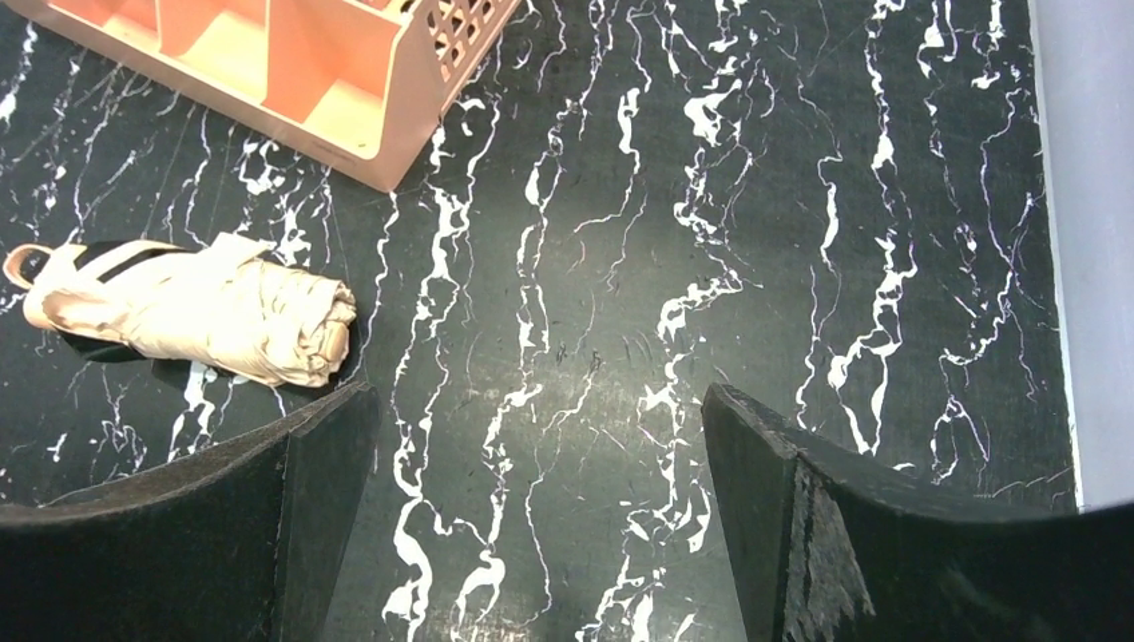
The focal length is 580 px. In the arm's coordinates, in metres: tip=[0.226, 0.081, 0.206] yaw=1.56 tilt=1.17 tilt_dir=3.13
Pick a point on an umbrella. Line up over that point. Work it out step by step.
Umbrella: at (187, 314)
Spot straight below the gripper: (555, 455)
Gap right in the picture ≈ -0.193 m
Gap up in the picture ≈ 0.070 m
Picture right, in the arm's axes = (cos(yaw), sin(yaw)) = (cos(1.56), sin(1.56)) = (0.011, 1.000)
Picture up, in the arm's axes = (-sin(yaw), cos(yaw)) = (-1.000, 0.011)
Move = gap right * picture right + gap up * picture up = -0.193 * (0.011, 1.000) + 0.070 * (-1.000, 0.011) = (-0.072, -0.192) m
Goal = tip + move = (0.226, 0.081) + (-0.072, -0.192) = (0.154, -0.111) m
Length of the move = sqrt((-0.072)^2 + (-0.192)^2) = 0.205 m
Lined up to begin with (within 0.02 m)? 0.205 >= 0.02, so no
